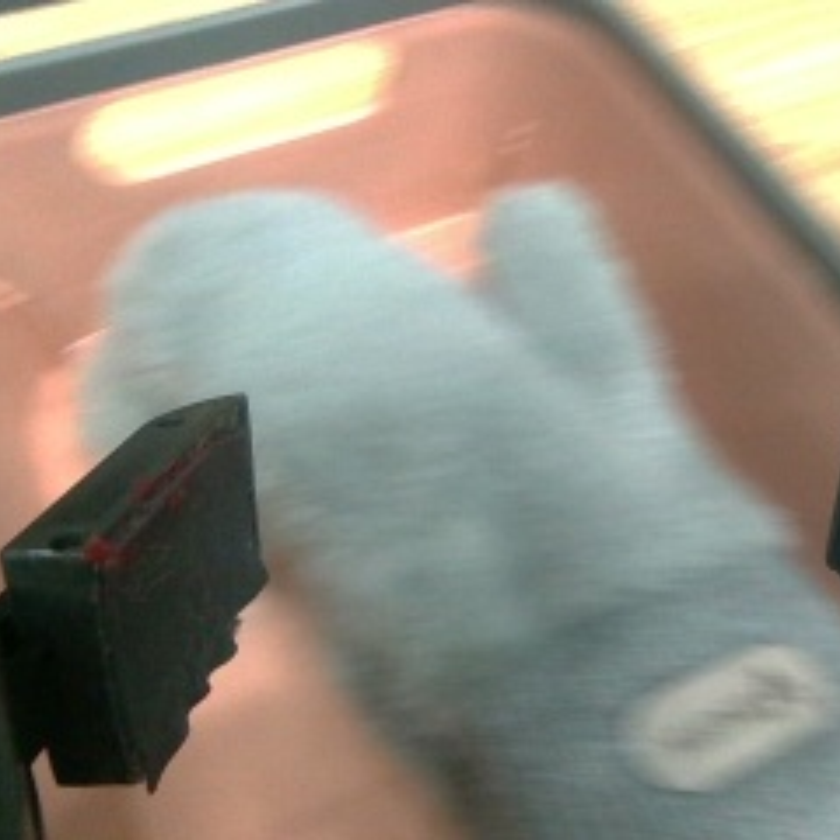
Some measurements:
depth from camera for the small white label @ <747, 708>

I'd estimate 13.1 cm.

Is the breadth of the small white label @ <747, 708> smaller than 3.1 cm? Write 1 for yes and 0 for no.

1

